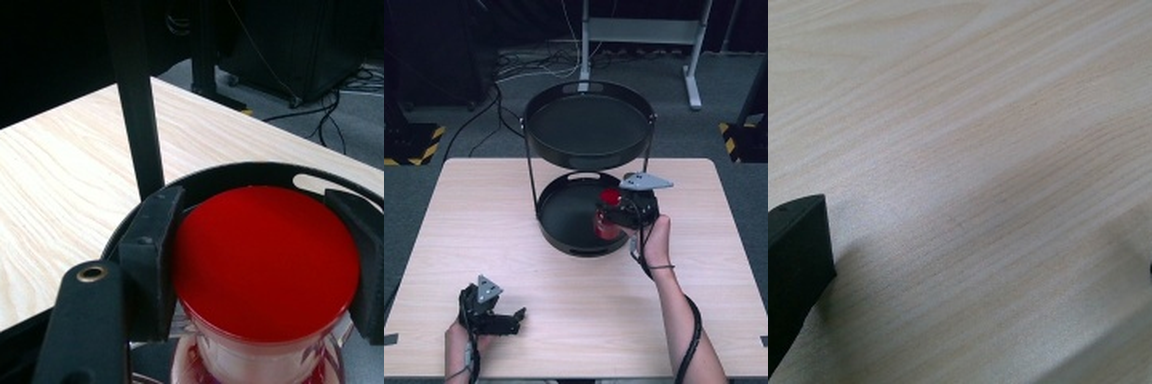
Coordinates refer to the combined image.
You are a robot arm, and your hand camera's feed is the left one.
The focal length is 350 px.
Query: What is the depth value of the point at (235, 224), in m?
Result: 0.085m
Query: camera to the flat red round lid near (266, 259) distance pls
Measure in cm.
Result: 7.8cm
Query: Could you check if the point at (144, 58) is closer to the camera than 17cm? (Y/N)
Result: N
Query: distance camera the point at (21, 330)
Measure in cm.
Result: 6.8cm
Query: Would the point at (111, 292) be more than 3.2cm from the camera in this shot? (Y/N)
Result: Y
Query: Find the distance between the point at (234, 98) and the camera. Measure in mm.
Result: 1871mm
